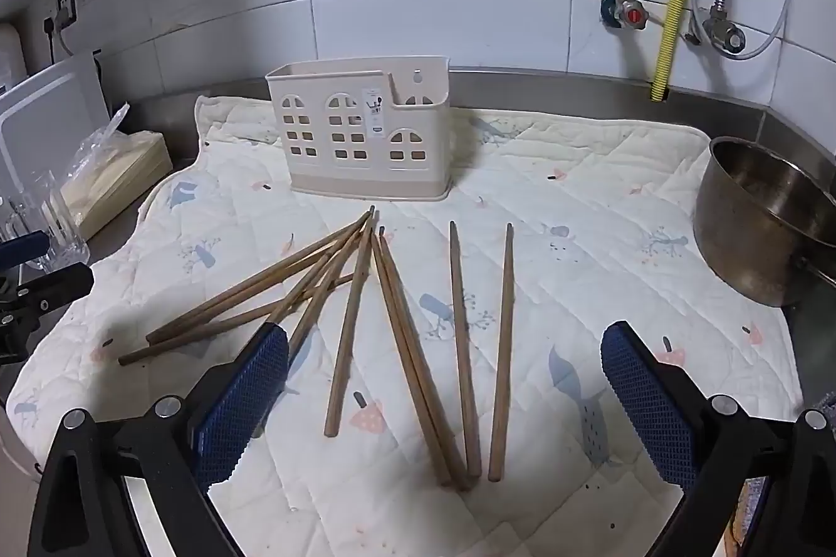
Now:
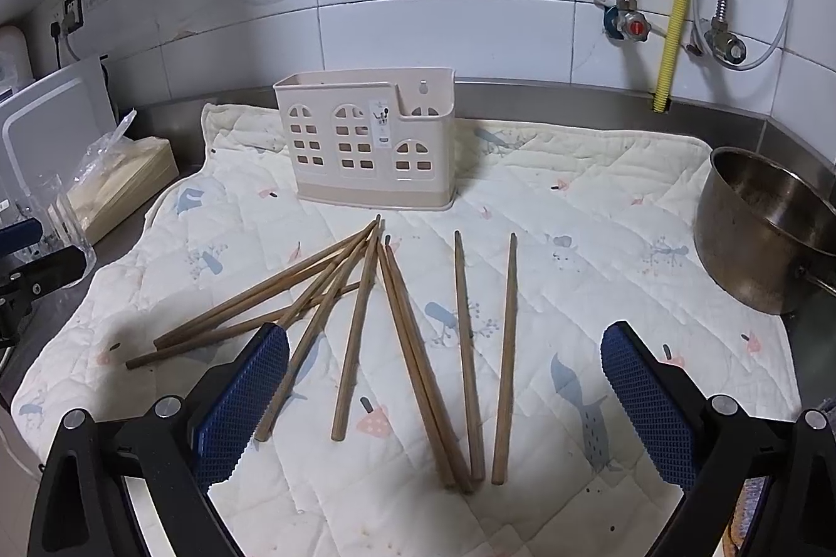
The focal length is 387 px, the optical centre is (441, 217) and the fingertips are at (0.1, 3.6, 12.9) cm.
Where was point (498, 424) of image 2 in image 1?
[494, 418]
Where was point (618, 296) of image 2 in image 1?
[617, 286]
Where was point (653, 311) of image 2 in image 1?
[653, 302]
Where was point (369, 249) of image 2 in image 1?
[363, 240]
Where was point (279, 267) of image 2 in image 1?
[272, 259]
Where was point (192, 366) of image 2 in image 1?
[185, 362]
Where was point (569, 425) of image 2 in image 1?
[568, 420]
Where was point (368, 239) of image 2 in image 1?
[361, 230]
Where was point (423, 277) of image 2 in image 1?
[417, 268]
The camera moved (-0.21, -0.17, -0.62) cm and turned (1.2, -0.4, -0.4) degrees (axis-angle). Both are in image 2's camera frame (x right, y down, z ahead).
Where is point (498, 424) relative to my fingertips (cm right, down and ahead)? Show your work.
Match in image 1: (494, 418)
Lens distortion: too large to triangulate
Depth: about 21.3 cm
Right of the camera: about 3.5 cm
Down from the camera: about 12.8 cm
From the fingertips = (right, down, depth) - fingertips = (3.5, 12.8, 21.3) - (0.1, 3.6, 12.9) = (3.4, 9.2, 8.4) cm
Between the fingers? no
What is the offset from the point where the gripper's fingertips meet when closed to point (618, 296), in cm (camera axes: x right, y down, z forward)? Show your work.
Match in image 1: (617, 286)
Lens distortion: too large to triangulate
Depth: about 29.9 cm
Right of the camera: about 15.1 cm
Down from the camera: about 6.7 cm
From the fingertips = (right, down, depth) - fingertips = (15.1, 6.7, 29.9) - (0.1, 3.6, 12.9) = (15.0, 3.1, 17.0) cm
Between the fingers? no
